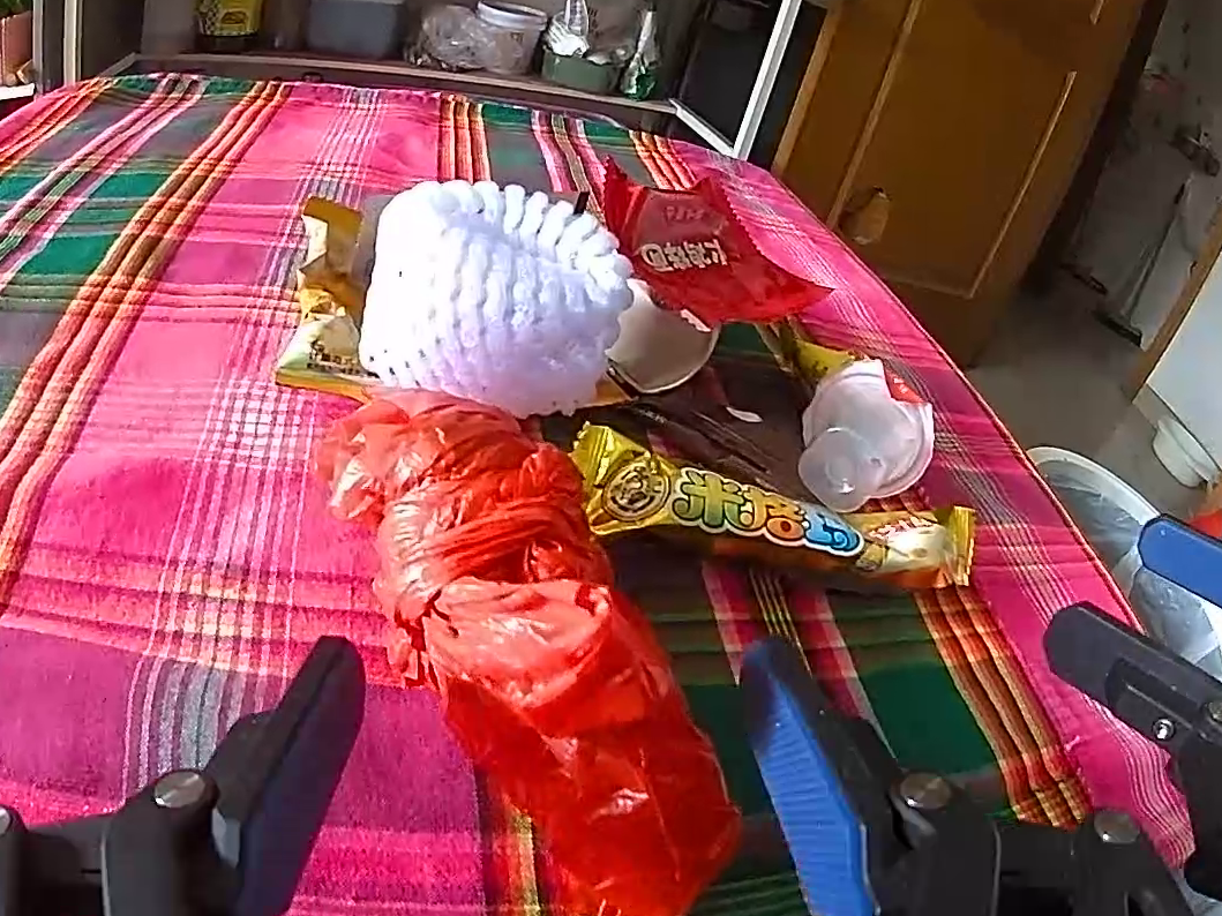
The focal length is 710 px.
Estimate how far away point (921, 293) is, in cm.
137.0
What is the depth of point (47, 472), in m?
0.159
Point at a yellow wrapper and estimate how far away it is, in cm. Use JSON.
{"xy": [638, 488], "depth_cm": 18.0}
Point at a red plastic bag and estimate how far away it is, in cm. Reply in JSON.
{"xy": [561, 697], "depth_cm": 10.6}
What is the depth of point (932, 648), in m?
0.188
